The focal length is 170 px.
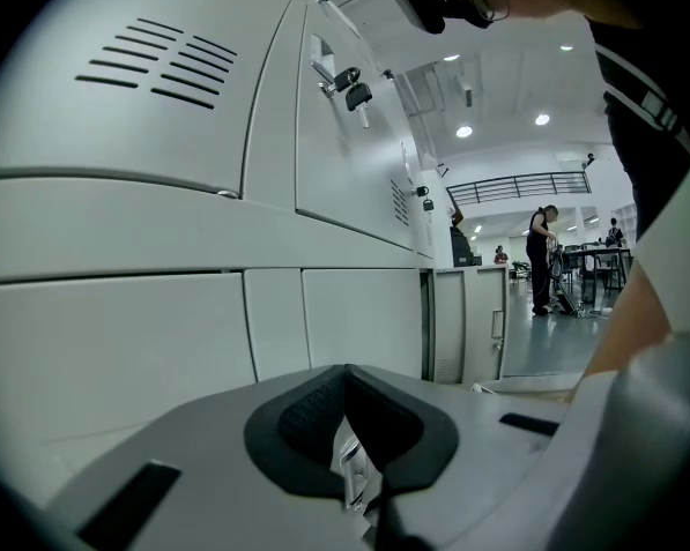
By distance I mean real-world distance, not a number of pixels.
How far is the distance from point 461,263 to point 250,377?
158.7 centimetres

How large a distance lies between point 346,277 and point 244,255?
0.078 m

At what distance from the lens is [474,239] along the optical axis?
5466mm

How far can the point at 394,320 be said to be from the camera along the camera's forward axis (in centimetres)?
20.0

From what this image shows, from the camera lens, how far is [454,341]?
53.0 cm

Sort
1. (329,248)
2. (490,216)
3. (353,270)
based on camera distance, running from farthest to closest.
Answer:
(490,216)
(353,270)
(329,248)

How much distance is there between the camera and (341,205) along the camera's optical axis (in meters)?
0.129

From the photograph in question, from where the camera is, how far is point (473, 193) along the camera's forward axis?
17.478 feet

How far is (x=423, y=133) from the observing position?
172.22 inches

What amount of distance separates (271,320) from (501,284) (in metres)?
0.692

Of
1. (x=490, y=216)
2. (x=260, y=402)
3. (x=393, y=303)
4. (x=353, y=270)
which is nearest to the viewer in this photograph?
(x=260, y=402)

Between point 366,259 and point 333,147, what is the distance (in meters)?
0.100

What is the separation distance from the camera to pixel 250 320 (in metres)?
0.067

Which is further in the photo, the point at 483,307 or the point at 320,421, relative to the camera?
the point at 483,307

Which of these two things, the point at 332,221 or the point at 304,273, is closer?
the point at 304,273

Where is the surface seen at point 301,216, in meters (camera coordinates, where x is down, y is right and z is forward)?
(-0.033, -0.025, 0.095)

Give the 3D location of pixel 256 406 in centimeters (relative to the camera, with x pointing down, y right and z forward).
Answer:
(5.2, -3.6, 5.5)

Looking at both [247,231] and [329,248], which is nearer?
[247,231]

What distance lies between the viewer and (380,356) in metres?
0.165

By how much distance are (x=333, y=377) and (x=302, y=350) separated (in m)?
0.024

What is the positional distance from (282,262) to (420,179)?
1.966 ft

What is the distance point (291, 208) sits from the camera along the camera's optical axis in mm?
90

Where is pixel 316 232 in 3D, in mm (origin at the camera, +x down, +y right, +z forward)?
(-26, -17, 104)
